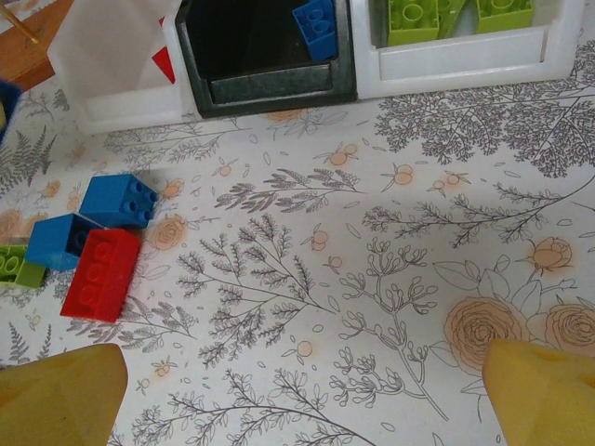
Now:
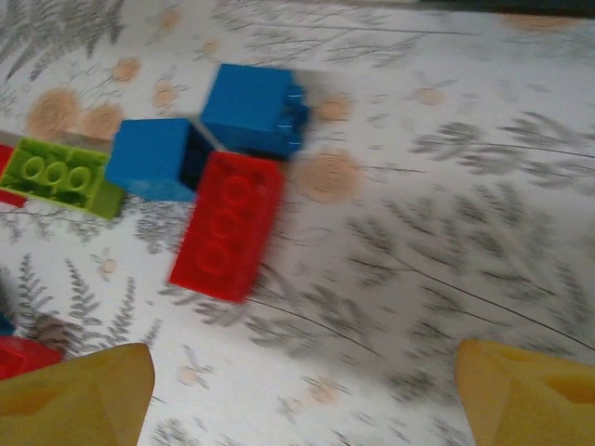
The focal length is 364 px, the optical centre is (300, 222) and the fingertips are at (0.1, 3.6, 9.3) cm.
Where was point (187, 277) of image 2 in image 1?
[72, 310]
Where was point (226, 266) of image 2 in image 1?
[94, 297]
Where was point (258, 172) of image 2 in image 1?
[115, 237]
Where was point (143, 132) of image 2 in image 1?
[47, 226]
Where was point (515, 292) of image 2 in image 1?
[270, 280]
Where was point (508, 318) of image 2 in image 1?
[266, 297]
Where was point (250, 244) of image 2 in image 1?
[110, 282]
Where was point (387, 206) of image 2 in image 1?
[200, 243]
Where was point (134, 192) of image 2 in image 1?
[53, 268]
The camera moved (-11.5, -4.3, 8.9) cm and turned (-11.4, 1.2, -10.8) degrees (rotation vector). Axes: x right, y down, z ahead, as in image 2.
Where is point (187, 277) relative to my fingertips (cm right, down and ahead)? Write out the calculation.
In image 1: (72, 310)
Lens distortion: small
With the camera's turn undone = (72, 310) rotated by (11.4, -1.2, 10.8) degrees = (59, 193)
Parallax in x = 59 - 187 = -128 px
Pixels from centre = 59 - 300 = -241 px
Depth = (focal length · move right - pixels from centre · move ahead) / parallax = (364 · (-11.5) - (-241) · 8.9) / (-128) = (-4186 - (-2144.9)) / (-128) = -2041.1 / (-128) = 15.9 cm
Right of the camera = (x - centre x) · depth / focal length = (187 - 300) · 15.9 / 364 = -4.9 cm
Down from the camera = (y - centre y) · depth / focal length = (277 - 222) · 15.9 / 364 = 2.4 cm
Offset = (right, down, depth) - fingertips = (-4.9, 2.4, 15.9) - (0.1, 3.6, 9.3) = (-5.0, -1.2, 6.6) cm
Between the fingers? no
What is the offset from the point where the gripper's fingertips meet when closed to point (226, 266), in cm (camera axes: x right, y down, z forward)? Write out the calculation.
In image 1: (94, 297)
Lens distortion: small
With the camera's turn undone = (94, 297) rotated by (11.4, -1.2, 10.8) degrees = (82, 184)
Parallax in x = 82 - 226 = -144 px
Pixels from centre = 82 - 300 = -218 px
Depth = (focal length · move right - pixels from centre · move ahead) / parallax = (364 · (-11.5) - (-218) · 8.9) / (-144) = (-4186 - (-1940.2)) / (-144) = -2245.8 / (-144) = 15.6 cm
Right of the camera = (x - centre x) · depth / focal length = (226 - 300) · 15.6 / 364 = -3.2 cm
Down from the camera = (y - centre y) · depth / focal length = (266 - 222) · 15.6 / 364 = 1.9 cm
Offset = (right, down, depth) - fingertips = (-3.2, 1.9, 15.6) - (0.1, 3.6, 9.3) = (-3.3, -1.7, 6.3) cm
Between the fingers? no
